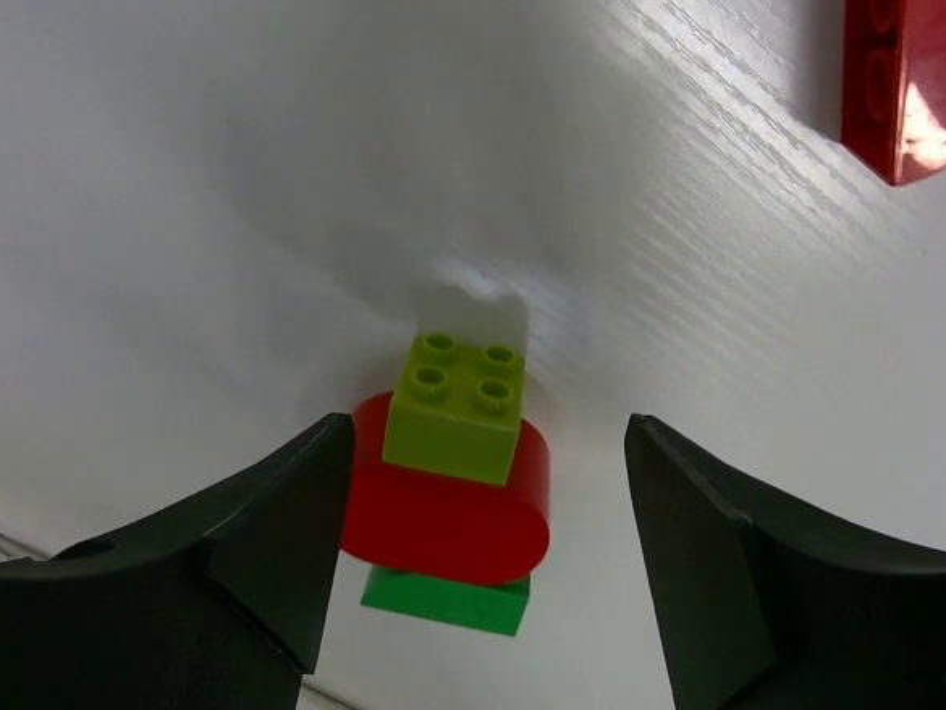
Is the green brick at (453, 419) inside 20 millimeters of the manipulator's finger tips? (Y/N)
Y.
